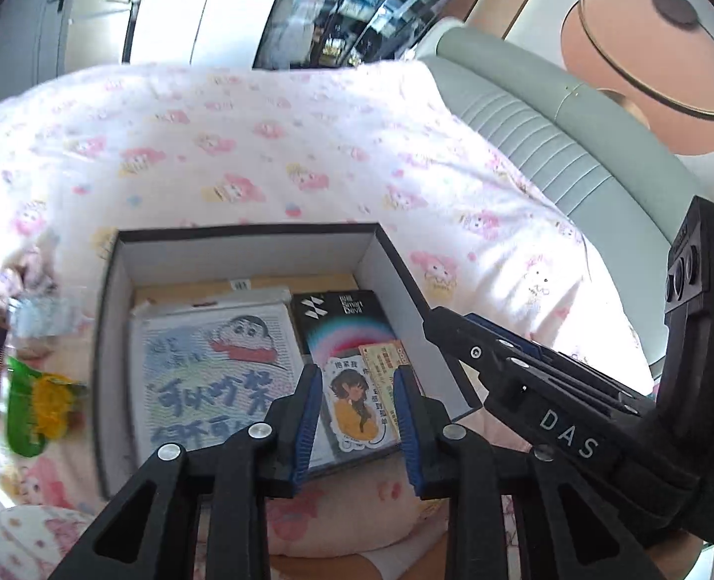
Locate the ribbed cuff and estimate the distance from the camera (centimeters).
I'd need a view that shows the ribbed cuff, and this one doesn't.
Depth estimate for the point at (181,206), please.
It's about 42.7 cm away.
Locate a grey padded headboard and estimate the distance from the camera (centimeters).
(532,136), 81.3 cm
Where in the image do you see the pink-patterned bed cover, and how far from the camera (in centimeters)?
(258,136), 64.1 cm
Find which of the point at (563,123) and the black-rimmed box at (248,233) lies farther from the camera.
The point at (563,123), I'd say.
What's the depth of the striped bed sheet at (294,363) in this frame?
I don't see any striped bed sheet in this image.
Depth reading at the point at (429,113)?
Close to 100.4 cm.
